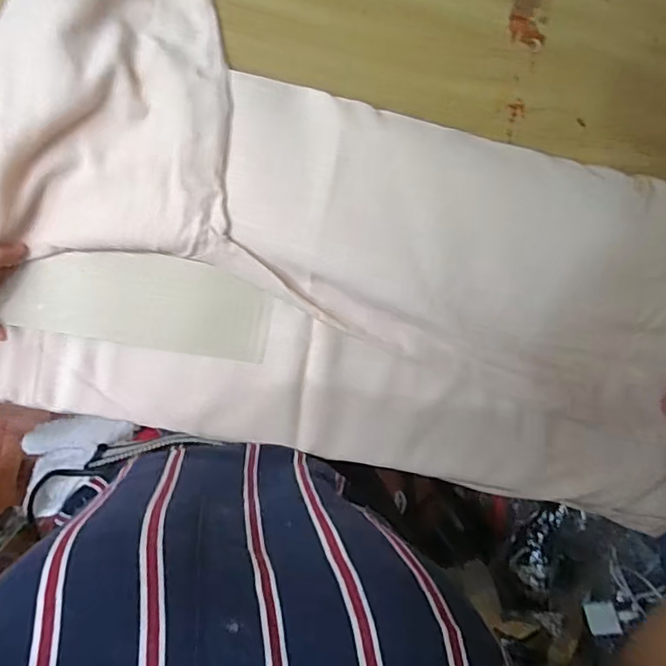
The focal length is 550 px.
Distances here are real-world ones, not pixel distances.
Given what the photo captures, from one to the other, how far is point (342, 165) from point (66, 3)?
0.21m

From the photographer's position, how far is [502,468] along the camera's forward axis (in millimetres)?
443

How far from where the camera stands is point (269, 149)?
372 mm

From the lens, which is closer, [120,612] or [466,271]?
[120,612]

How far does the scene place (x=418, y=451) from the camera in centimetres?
43.4

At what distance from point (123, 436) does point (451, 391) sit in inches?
11.07

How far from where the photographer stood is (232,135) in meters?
0.37

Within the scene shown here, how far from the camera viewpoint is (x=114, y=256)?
0.37m

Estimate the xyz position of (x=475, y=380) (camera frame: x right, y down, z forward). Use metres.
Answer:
(0.107, 0.035, 0.427)

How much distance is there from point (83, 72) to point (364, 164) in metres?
0.19

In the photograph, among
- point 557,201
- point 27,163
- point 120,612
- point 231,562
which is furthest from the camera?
point 557,201

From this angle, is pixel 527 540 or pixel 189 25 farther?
pixel 527 540

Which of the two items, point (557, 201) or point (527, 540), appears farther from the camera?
point (527, 540)

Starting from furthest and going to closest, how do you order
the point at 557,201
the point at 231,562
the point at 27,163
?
the point at 557,201, the point at 27,163, the point at 231,562

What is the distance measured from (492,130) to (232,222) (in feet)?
0.70

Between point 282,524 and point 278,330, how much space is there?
15.0cm

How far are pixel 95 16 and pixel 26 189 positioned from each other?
0.404ft

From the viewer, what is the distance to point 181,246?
36.1cm

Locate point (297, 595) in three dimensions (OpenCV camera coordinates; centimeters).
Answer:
(-1.5, 10.8, 23.7)

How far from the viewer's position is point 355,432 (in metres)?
0.42

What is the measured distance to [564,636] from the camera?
0.70 meters

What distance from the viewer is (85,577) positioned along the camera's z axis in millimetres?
215

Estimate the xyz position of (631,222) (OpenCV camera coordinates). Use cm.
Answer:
(21.3, -8.1, 40.2)
